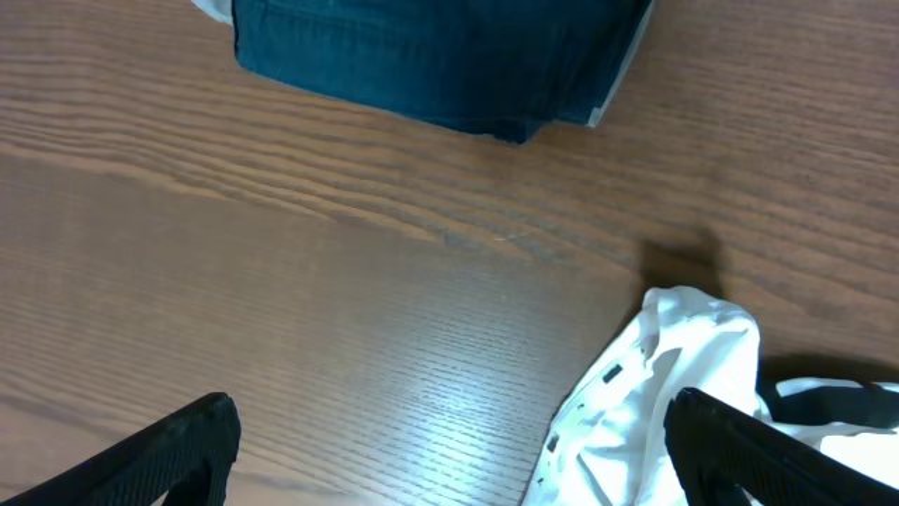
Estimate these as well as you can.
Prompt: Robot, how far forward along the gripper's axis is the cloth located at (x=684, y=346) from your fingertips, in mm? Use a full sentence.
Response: The cloth located at (x=684, y=346) lies ahead of the gripper tips, along the gripper axis, by 119 mm.

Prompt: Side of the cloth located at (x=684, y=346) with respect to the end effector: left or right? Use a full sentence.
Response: To center on the cloth located at (x=684, y=346), the arm must translate right.

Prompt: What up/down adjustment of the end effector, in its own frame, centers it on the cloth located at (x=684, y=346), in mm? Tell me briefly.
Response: Go 74 mm down.

